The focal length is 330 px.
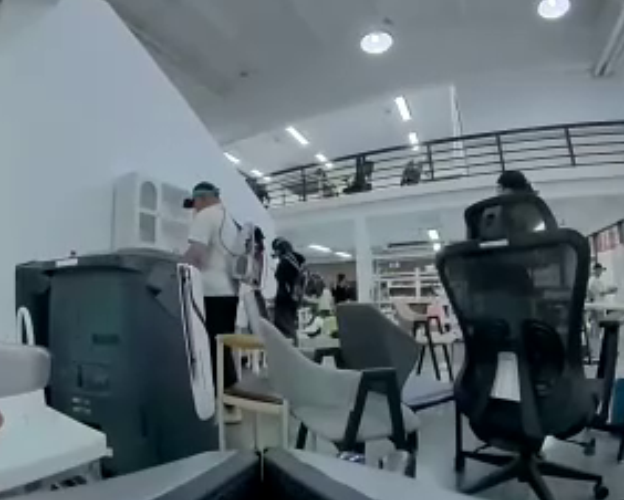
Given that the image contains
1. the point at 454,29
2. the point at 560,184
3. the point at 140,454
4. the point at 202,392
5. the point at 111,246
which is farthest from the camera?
the point at 454,29

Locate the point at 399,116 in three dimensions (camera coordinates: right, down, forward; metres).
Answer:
(1.852, -2.799, 6.878)

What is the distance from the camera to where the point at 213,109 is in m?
6.85

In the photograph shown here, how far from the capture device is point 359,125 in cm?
713.9

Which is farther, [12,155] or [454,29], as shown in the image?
[454,29]

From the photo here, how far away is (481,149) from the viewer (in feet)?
18.41

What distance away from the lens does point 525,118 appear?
513.3 cm

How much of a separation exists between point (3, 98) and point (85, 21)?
1.94 metres

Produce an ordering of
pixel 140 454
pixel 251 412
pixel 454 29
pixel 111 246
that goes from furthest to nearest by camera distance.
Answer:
pixel 454 29 → pixel 111 246 → pixel 251 412 → pixel 140 454

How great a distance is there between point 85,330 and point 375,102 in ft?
22.02

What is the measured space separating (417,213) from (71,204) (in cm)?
524.0

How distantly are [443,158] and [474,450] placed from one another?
5.64m

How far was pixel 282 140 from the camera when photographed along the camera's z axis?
7.67m

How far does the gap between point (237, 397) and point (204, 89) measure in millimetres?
6945

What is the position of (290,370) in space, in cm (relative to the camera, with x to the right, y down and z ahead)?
(-5.8, 36.0, 95.8)

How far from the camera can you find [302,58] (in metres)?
6.09

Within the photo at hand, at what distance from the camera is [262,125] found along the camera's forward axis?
7.01 metres

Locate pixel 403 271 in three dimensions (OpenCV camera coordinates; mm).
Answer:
(1786, 389, 6481)

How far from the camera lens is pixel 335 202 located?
6250 mm

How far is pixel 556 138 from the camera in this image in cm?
474.4

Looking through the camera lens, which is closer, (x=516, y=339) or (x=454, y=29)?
(x=516, y=339)

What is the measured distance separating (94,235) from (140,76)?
5.755 ft

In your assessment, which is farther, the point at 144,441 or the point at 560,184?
the point at 560,184
